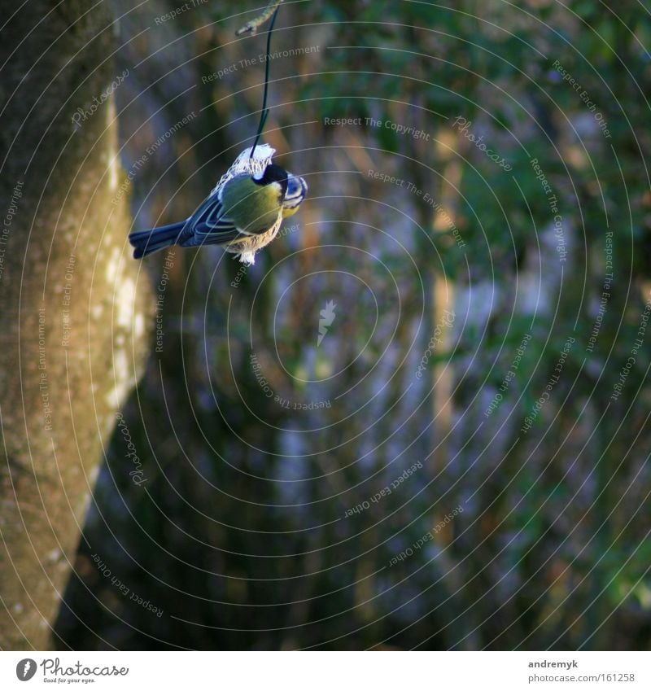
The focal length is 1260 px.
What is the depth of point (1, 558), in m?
1.064
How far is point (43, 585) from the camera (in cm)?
109.9
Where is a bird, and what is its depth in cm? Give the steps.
Location: (234, 211)
Edges: (135, 258), (301, 178)
Size in the image = sqrt((301 - 135)**2 + (258 - 178)**2) = 184 px
Real size ~ 12.5 cm
Distance from the camera = focal length * real size / size in the image = 1260 * 12.5 / 184 = 85.6 cm
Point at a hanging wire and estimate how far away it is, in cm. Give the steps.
Location: (267, 83)
Edges: (251, 158), (278, 3)
Size in the image = sqrt((278 - 251)**2 + (158 - 3)**2) = 157 px
Real size ~ 11.1 cm
Distance from the camera = focal length * real size / size in the image = 1260 * 11.1 / 157 = 89.1 cm
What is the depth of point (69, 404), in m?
1.064
